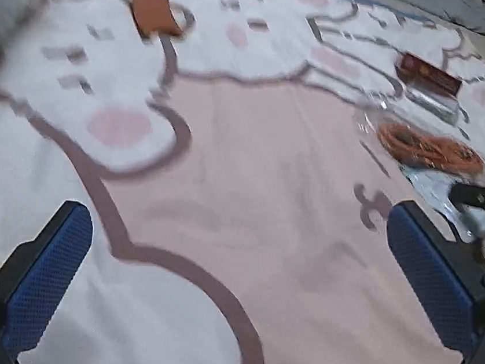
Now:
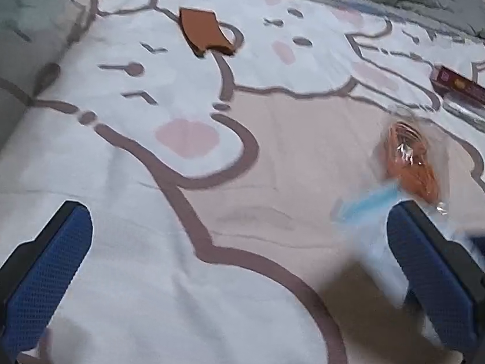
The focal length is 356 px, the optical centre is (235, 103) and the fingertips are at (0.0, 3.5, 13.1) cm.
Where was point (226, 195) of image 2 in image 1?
[151, 190]
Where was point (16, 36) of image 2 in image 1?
out of view
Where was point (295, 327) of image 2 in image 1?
[210, 332]
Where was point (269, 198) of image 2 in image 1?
[198, 193]
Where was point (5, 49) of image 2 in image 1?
out of view
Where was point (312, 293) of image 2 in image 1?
[232, 297]
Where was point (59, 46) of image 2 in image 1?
[3, 31]
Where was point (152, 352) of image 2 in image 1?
[55, 351]
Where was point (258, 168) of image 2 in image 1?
[189, 161]
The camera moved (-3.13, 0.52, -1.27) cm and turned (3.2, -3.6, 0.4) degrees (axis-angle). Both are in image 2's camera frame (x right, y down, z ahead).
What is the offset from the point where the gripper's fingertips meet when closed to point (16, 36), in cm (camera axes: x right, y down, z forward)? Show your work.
In image 1: out of view, so can't triangulate
Estimated depth ≈ 20.2 cm
Right of the camera ≈ -14.6 cm
Down from the camera ≈ -4.5 cm
From the fingertips = (right, down, depth) - fingertips = (-14.6, -4.5, 20.2) - (0.0, 3.5, 13.1) = (-14.6, -8.0, 7.1) cm
Between the fingers? no
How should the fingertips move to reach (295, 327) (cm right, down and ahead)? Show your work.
In image 1: (210, 332)
Lens distortion: too large to triangulate
Estimated depth ≈ 14.5 cm
Right of the camera ≈ 2.9 cm
Down from the camera ≈ 10.7 cm
From the fingertips = (right, down, depth) - fingertips = (2.9, 10.7, 14.5) - (0.0, 3.5, 13.1) = (2.9, 7.2, 1.4) cm
Between the fingers? no
